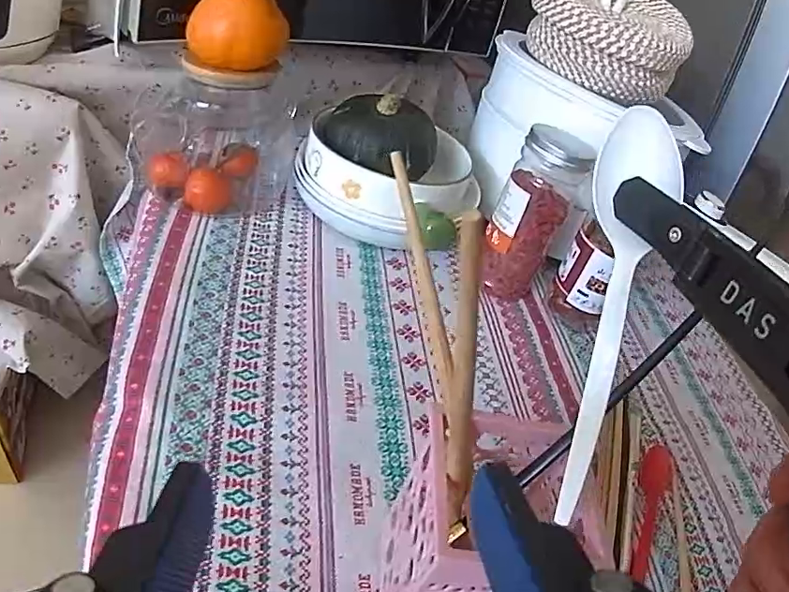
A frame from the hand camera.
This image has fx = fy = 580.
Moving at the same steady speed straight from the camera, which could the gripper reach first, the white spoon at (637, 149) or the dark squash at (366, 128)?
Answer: the white spoon
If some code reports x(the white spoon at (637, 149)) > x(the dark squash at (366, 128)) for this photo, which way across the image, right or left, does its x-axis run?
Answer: right
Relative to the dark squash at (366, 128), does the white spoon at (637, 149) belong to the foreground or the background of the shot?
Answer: the foreground
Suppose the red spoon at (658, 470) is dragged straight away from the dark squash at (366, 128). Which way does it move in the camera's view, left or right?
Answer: right
